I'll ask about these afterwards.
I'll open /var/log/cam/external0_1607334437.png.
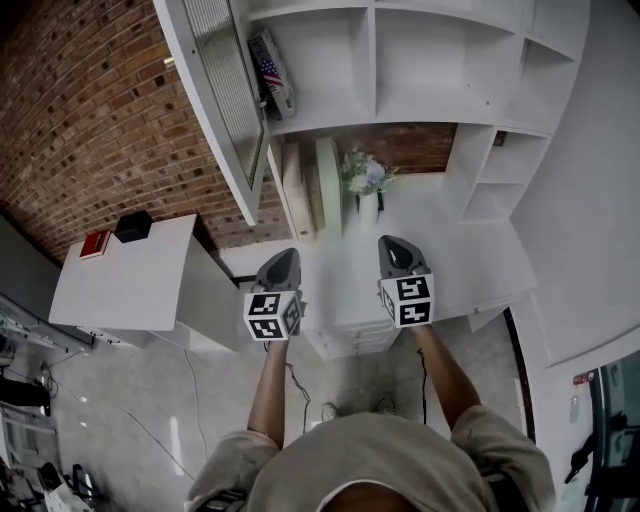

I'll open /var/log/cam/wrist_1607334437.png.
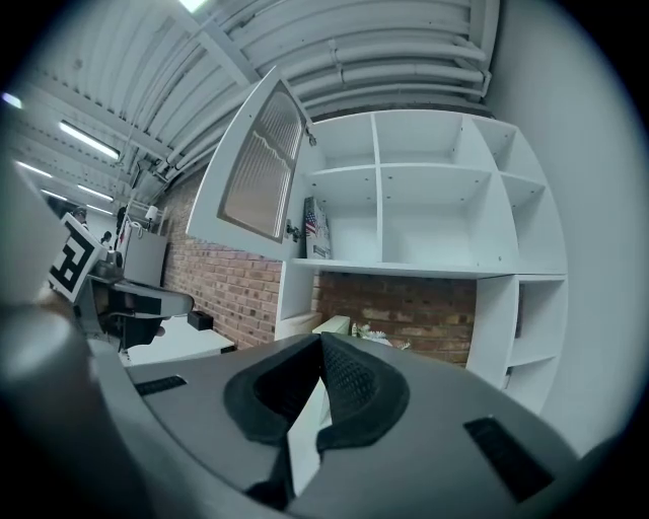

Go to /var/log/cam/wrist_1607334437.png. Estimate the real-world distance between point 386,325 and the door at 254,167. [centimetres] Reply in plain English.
Estimated: 73.9 cm.
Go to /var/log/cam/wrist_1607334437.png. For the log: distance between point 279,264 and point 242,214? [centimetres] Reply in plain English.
Just about 55.5 cm.
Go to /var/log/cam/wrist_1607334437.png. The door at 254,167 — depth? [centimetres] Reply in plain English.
Close to 32.3 cm.
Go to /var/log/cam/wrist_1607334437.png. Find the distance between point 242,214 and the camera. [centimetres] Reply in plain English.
Looks like 31.2 cm.
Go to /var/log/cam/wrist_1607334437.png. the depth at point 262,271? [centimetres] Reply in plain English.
The depth is 87.8 cm.
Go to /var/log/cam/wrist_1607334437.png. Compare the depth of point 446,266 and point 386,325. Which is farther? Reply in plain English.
It's point 386,325.
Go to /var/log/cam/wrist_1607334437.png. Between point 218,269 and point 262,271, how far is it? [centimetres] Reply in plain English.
Looks like 45.5 cm.
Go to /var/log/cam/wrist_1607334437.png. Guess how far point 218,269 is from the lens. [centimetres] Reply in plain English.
102.9 cm or so.
